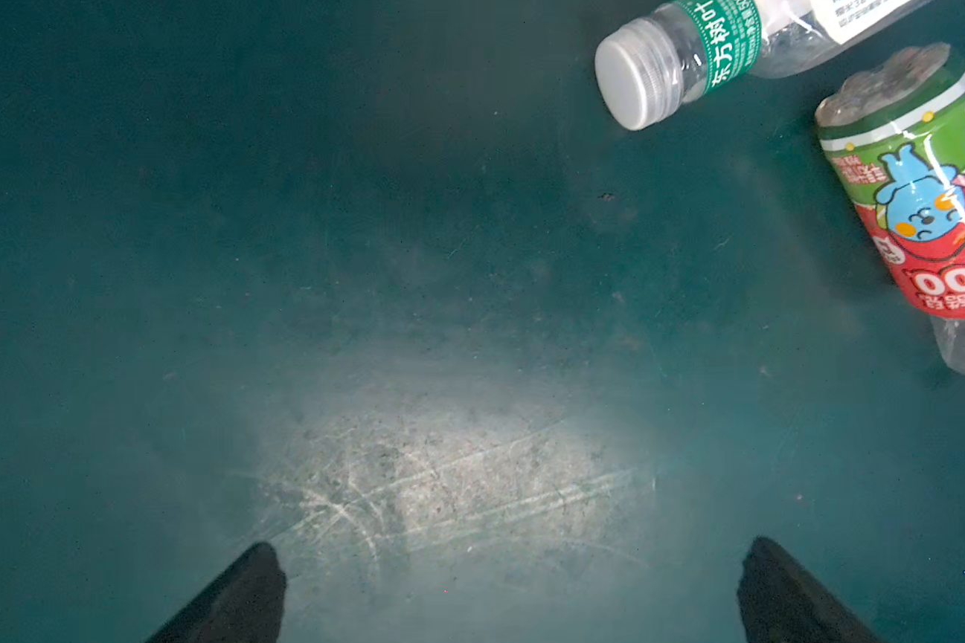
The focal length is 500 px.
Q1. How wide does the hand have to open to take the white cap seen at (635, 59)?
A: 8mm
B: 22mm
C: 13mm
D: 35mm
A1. D

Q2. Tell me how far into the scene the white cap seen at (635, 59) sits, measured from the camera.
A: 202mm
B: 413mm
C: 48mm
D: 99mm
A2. A

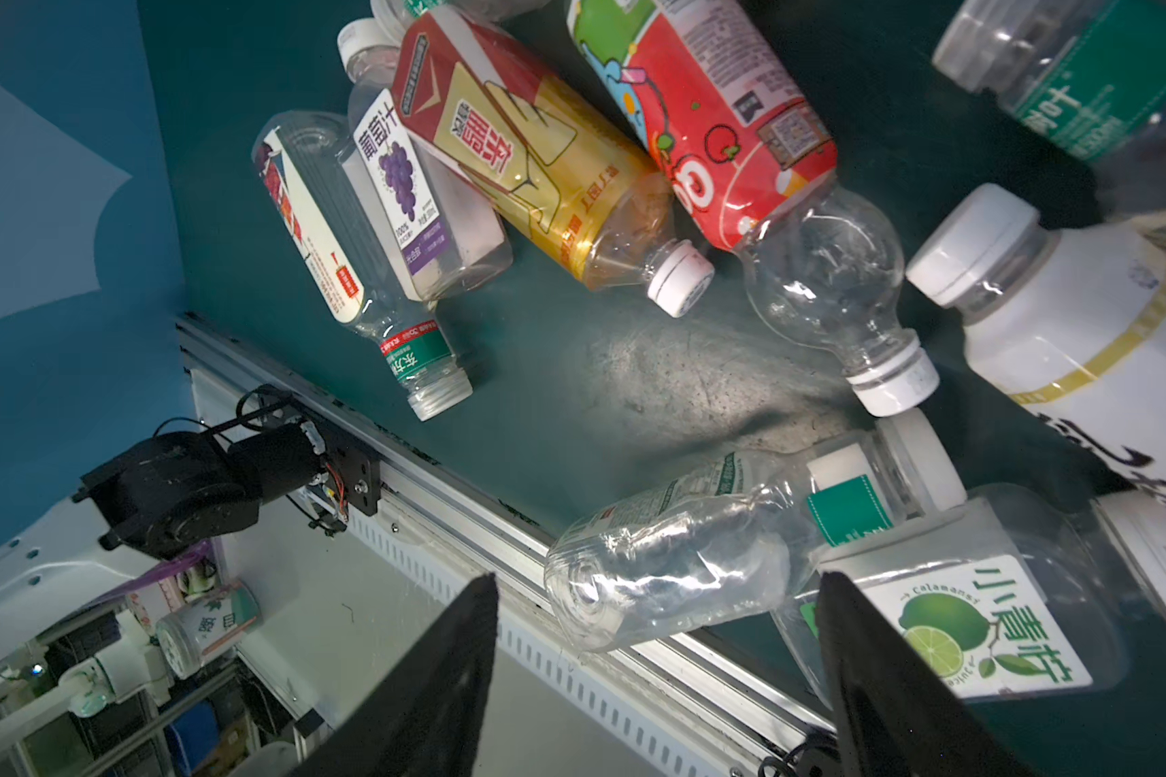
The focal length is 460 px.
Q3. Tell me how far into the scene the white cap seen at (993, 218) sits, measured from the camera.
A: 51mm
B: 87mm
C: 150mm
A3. C

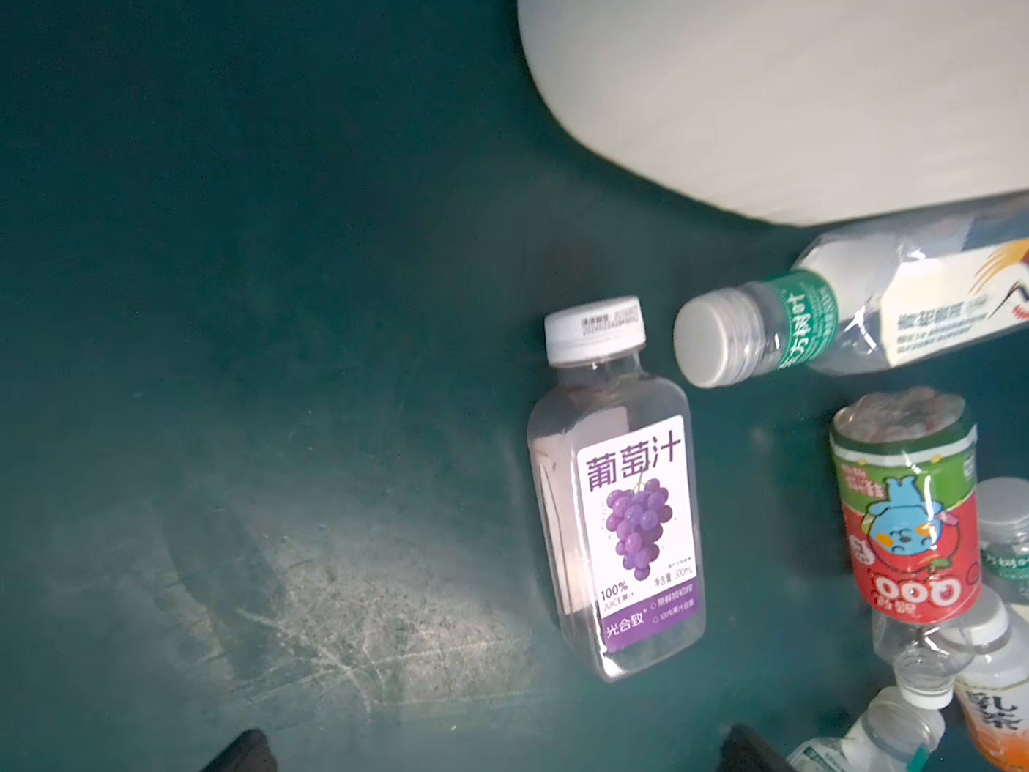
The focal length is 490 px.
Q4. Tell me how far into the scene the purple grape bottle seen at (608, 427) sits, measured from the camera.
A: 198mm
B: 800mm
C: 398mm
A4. A

